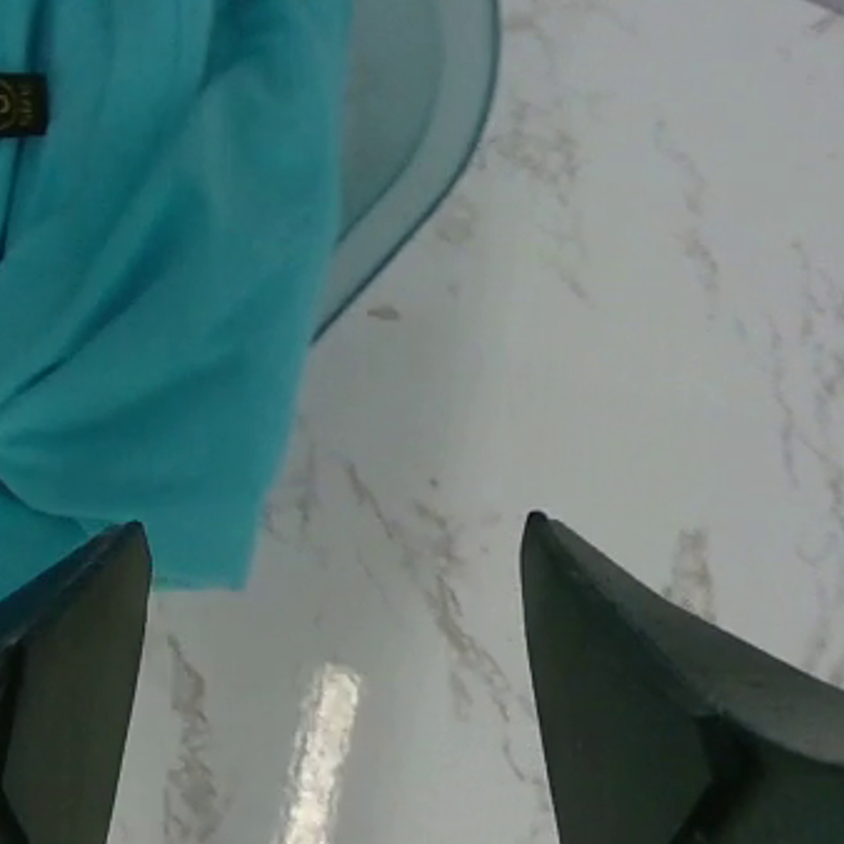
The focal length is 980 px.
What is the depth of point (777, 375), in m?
0.39
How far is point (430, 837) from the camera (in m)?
0.34
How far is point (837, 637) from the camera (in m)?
0.40
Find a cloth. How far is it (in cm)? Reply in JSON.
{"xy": [13, 348], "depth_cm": 23.6}
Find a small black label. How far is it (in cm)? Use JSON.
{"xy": [18, 96], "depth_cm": 25.3}
